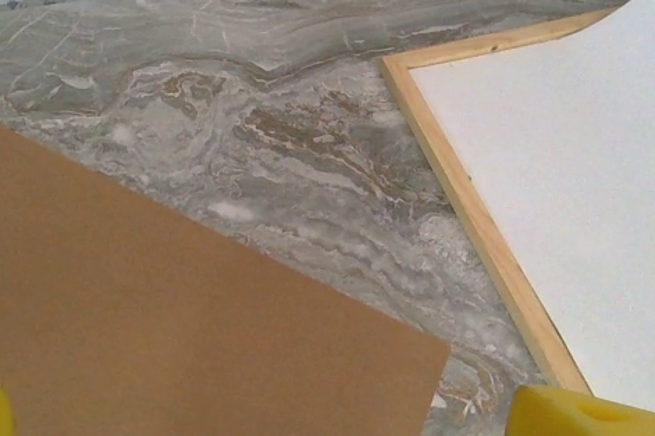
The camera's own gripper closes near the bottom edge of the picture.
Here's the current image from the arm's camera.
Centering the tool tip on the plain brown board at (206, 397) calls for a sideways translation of 0.031 m to the left.
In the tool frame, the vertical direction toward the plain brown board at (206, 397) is down.
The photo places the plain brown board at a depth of 0.333 m.
